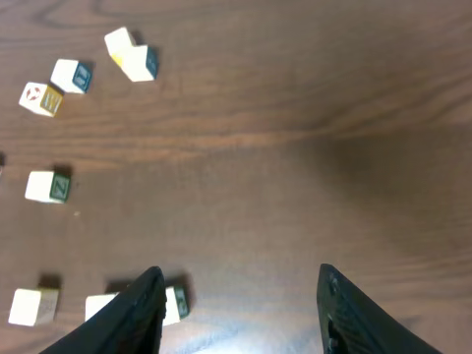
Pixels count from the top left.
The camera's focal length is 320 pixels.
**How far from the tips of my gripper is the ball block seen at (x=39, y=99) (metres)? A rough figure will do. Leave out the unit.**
0.40

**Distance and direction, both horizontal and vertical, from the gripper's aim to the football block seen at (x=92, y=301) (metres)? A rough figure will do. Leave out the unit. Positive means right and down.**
(-0.14, 0.17)

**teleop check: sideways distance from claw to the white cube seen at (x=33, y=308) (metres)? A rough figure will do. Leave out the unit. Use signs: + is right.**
-0.21

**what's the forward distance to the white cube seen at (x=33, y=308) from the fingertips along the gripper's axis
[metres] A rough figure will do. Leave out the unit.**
0.16

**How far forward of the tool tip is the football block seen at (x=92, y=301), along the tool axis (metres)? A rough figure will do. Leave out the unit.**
0.16

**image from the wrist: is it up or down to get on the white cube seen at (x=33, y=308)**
down

